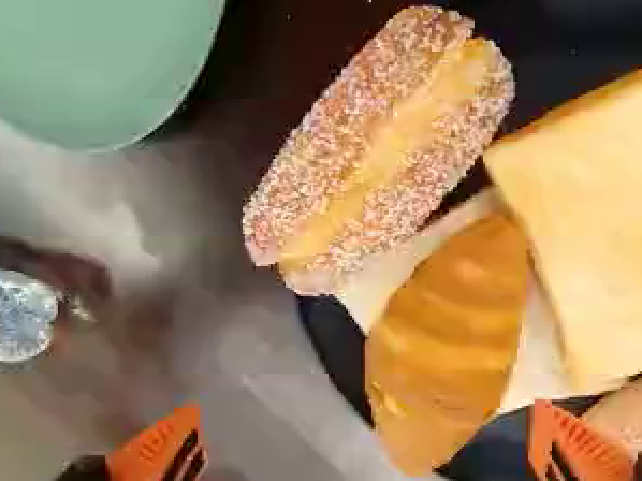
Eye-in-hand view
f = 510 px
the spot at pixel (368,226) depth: 203 millimeters
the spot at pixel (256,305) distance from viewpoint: 319 millimeters
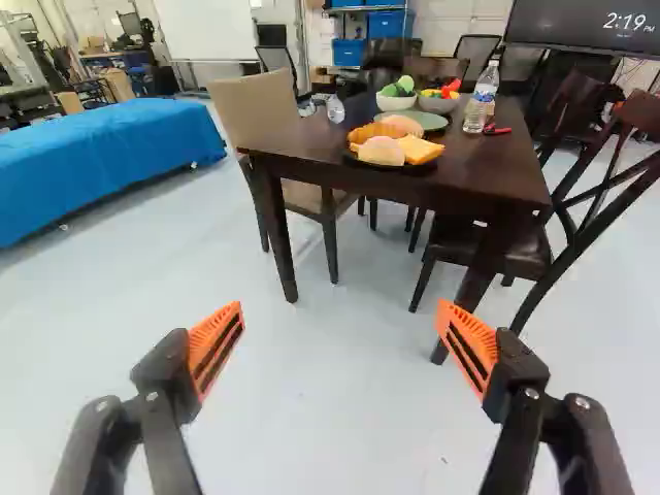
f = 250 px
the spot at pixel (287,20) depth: 3691 millimeters
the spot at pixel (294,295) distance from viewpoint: 1107 millimeters
